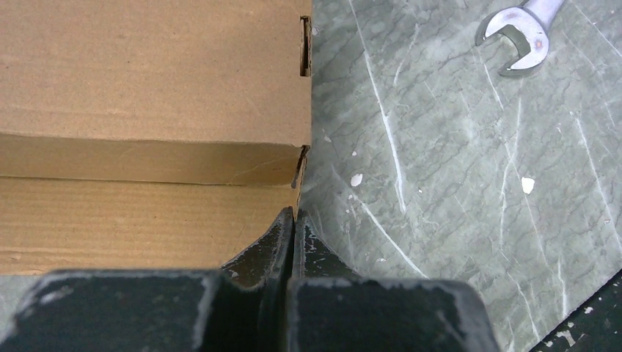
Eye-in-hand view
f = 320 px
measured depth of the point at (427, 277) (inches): 7.2
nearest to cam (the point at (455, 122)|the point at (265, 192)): point at (265, 192)
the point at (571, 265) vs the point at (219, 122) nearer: point at (219, 122)
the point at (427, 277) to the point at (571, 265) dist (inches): 3.5
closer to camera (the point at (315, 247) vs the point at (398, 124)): point at (315, 247)
